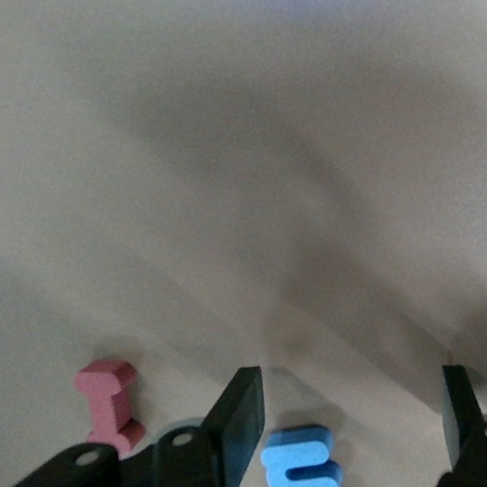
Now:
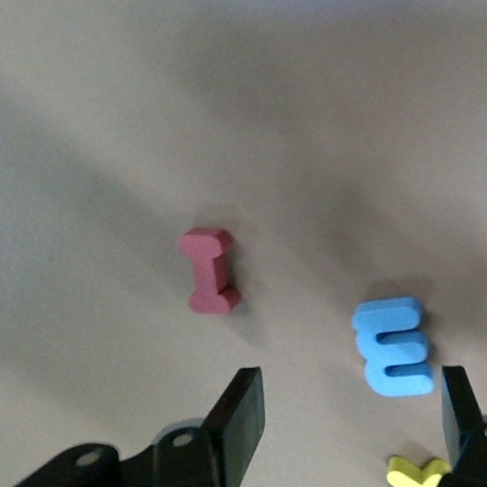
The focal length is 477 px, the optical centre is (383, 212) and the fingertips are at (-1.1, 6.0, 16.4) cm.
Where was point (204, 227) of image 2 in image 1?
[104, 360]
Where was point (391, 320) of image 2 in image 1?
[302, 455]
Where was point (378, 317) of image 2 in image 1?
[288, 452]
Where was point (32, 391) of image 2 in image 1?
out of view
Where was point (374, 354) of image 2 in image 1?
out of view
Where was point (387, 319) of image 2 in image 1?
[297, 454]
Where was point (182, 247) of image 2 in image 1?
[78, 386]
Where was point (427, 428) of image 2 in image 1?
out of view
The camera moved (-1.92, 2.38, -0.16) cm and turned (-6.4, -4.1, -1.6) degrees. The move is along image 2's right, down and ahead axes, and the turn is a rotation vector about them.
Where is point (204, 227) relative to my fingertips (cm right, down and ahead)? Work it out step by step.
In image 1: (104, 360)
Lens distortion: small
Corrected for the turn = (104, 360) rotated by (6.4, 4.1, 1.6) degrees = (152, 292)
Shift in y = 292 - 227 = 65 px
Pixels from centre = 292 - 212 = 80 px
Depth = (focal length * move down - pixels from centre * move ahead) / shift = (477 * 2.38 - 80 * (-0.16)) / 65 = (1135.26 - (-12.8)) / 65 = 1148.06 / 65 = 17.7 cm
Right of the camera = (x - centre x) * depth / focal length = (204 - 383) * 17.7 / 477 = -6.6 cm
Down from the camera = (y - centre y) * depth / focal length = (227 - 212) * 17.7 / 477 = 0.6 cm
Offset = (right, down, depth) - fingertips = (-6.6, 0.6, 17.7) - (-1.1, 6.0, 16.4) = (-5.5, -5.4, 1.3) cm
Between the fingers? no
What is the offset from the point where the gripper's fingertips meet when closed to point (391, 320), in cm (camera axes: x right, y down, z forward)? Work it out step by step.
In image 1: (302, 455)
Lens distortion: small
Corrected for the turn = (302, 455) rotated by (6.4, 4.1, 1.6) degrees = (334, 388)
Shift in y = 388 - 320 = 68 px
Pixels from centre = 388 - 212 = 176 px
Depth = (focal length * move down - pixels from centre * move ahead) / shift = (477 * 2.38 - 176 * (-0.16)) / 68 = (1135.26 - (-28.16)) / 68 = 1163.42 / 68 = 17.1 cm
Right of the camera = (x - centre x) * depth / focal length = (391 - 383) * 17.1 / 477 = 0.3 cm
Down from the camera = (y - centre y) * depth / focal length = (320 - 212) * 17.1 / 477 = 3.9 cm
Offset = (right, down, depth) - fingertips = (0.3, 3.9, 17.1) - (-1.1, 6.0, 16.4) = (1.4, -2.1, 0.7) cm
Between the fingers? no
